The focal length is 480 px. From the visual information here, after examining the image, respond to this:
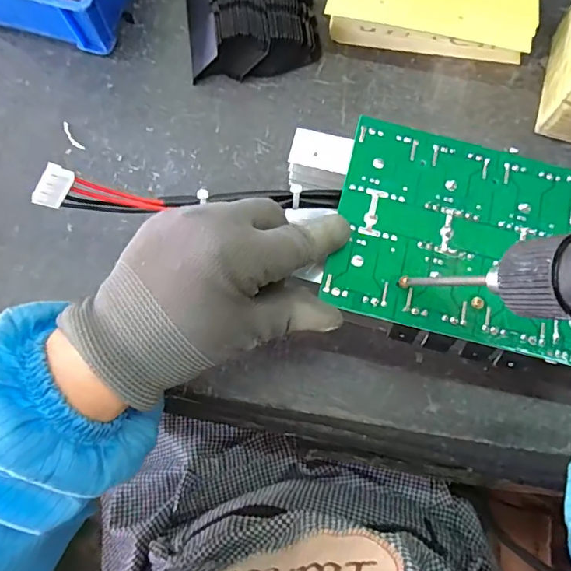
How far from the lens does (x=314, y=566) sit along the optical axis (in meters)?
0.287

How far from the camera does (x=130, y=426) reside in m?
0.268

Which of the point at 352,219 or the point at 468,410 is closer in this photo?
the point at 352,219

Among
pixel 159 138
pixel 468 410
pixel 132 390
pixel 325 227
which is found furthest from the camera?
pixel 159 138

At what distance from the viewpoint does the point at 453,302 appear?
0.276m

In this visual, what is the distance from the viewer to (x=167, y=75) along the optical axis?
0.430m

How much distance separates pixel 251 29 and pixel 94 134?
0.158 meters

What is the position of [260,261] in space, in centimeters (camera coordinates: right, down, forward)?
(-1.1, -1.1, 23.4)

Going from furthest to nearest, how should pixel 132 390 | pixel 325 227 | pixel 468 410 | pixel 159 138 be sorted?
pixel 159 138 > pixel 468 410 > pixel 325 227 > pixel 132 390

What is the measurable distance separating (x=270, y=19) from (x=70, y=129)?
0.626 ft

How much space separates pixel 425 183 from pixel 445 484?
317 millimetres

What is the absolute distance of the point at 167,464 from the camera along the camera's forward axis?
18.78 inches

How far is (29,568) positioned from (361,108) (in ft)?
1.305

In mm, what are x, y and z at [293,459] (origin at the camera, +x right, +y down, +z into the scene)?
(10, 176, 487)

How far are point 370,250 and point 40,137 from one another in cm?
30.0

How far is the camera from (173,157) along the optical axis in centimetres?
40.9

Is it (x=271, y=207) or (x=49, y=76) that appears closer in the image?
(x=271, y=207)

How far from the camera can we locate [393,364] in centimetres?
35.5

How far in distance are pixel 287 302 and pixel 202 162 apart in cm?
19.6

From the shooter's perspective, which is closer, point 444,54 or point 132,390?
point 132,390

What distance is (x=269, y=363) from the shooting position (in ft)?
1.173

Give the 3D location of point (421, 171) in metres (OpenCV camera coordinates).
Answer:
(0.086, -0.071, 0.297)

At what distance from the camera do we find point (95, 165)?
407 mm
